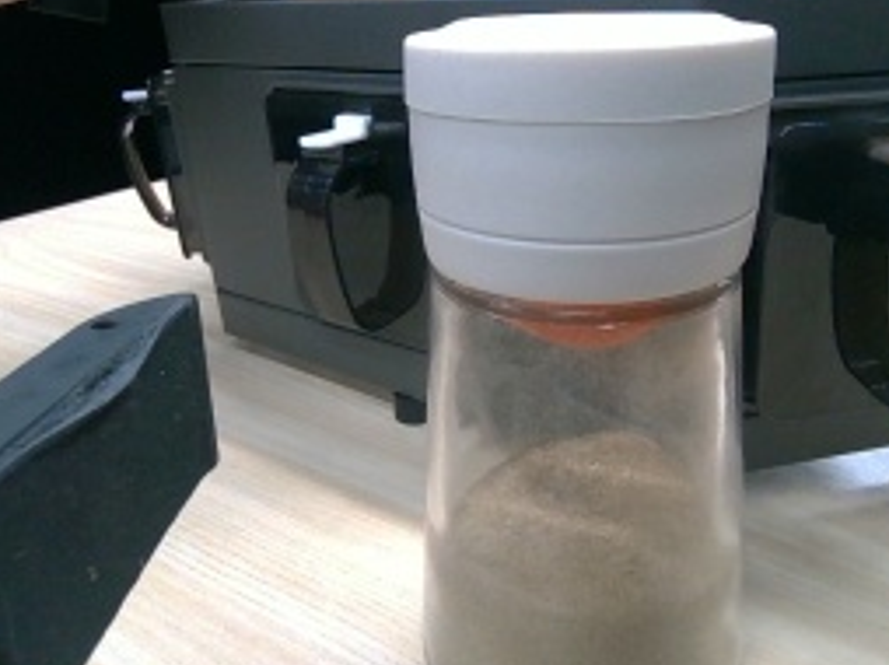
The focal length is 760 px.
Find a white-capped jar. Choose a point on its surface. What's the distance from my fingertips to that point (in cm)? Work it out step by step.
Where the fingertips would meet: pixel (566, 310), depth ≈ 11.2 cm
White-capped jar: pixel (586, 117), depth ≈ 10.1 cm
Ahead = object depth - fingertip depth = 10.1 - 11.2 = -1.1 cm
Right of the fingertips ≈ 0.2 cm
Down from the fingertips ≈ -2.6 cm
Straight-line distance = √(ahead² + right² + down²) = √((-1.1)² + 0.2² + (-2.6)²) = 2.8 cm
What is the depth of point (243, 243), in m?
0.294
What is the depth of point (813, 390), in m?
0.203
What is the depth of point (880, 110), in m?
0.180
